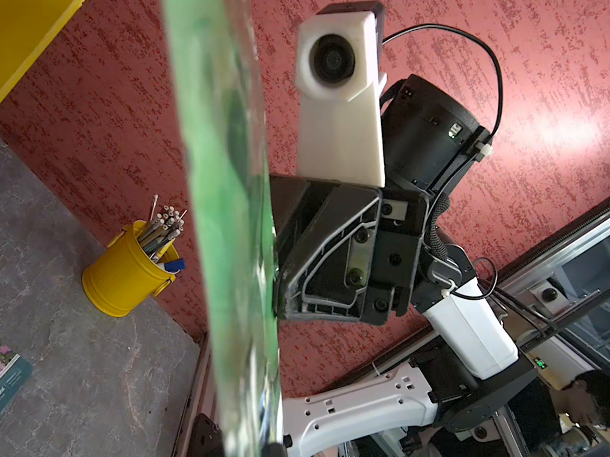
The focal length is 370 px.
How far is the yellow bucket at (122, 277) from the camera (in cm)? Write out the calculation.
Real span ≈ 9.0 cm
Opposite edges: (108, 246), (143, 300)
Span in pixels = sqrt((143 - 108)^2 + (300 - 246)^2) = 64 px
Distance from the camera = focal length * real span / span in pixels = 370 * 9.0 / 64 = 52.0 cm
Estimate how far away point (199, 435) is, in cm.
55.2
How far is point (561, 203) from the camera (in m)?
0.68
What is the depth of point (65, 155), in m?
0.66
